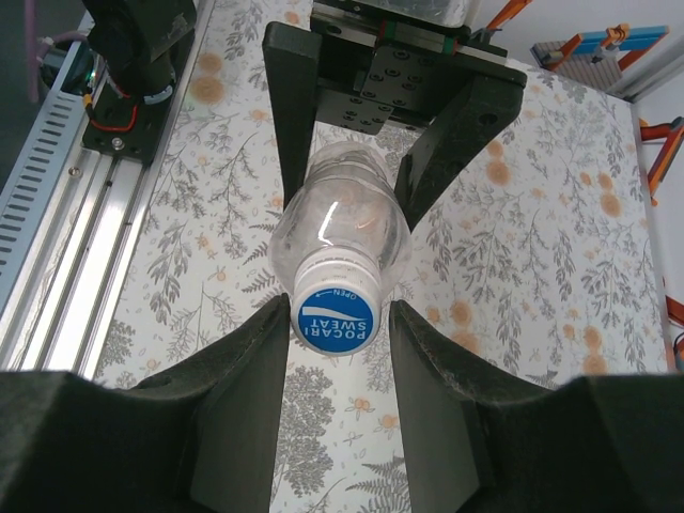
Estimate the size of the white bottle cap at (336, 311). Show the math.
Actual span ≈ 3.8 cm
Edges: (336, 247), (336, 355)
Span in the image = 355 − 247 = 108 px
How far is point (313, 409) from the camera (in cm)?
42.7
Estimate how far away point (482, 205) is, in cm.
57.3
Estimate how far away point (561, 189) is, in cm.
62.7
